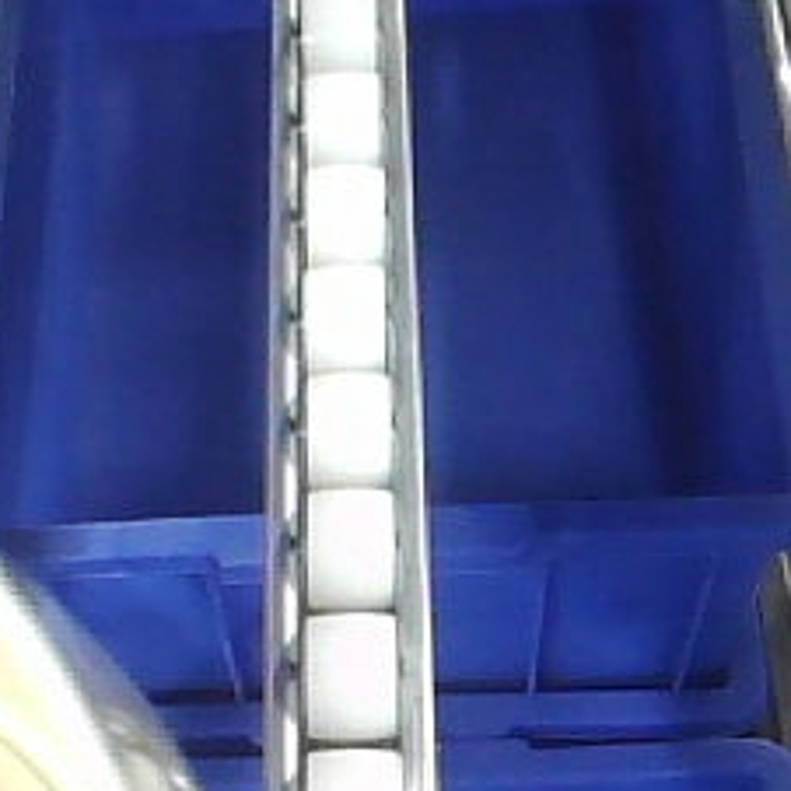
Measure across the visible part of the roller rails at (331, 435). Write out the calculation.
Actual size ≈ 3.8 cm
Edges: (271, 435), (421, 435)
Size in the image = 421 - 271 = 150 px
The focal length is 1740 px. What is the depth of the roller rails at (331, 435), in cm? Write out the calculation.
Distance from the camera = focal length * actual size / size in the image = 1740 * 3.8 / 150 = 44.1 cm
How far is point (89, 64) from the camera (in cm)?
97.1
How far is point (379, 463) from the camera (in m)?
0.438
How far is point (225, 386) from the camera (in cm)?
89.5
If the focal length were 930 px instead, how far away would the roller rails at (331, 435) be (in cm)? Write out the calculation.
Distance from the camera = focal length * actual size / size in the image = 930 * 3.8 / 150 = 23.6 cm
